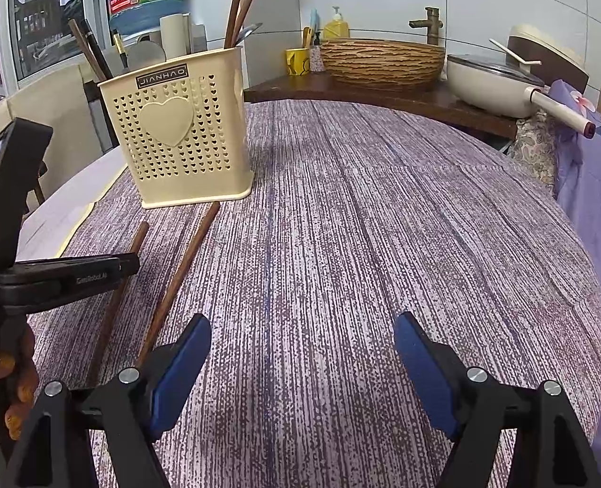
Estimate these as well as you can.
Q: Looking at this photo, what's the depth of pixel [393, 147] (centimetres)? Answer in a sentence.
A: In camera coordinates, pixel [393, 147] has a depth of 37.8 centimetres.
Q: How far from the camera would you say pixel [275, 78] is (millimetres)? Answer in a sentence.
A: Along the camera's viewing axis, pixel [275, 78] is 914 millimetres out.
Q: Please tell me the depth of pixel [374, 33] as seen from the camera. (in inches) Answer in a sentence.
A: In this image, the depth of pixel [374, 33] is roughly 34.3 inches.
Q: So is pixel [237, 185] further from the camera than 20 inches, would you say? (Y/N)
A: N.
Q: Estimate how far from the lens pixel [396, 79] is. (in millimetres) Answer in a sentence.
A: Pixel [396, 79] has a depth from the camera of 636 millimetres.
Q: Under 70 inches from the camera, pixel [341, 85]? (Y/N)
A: Y.
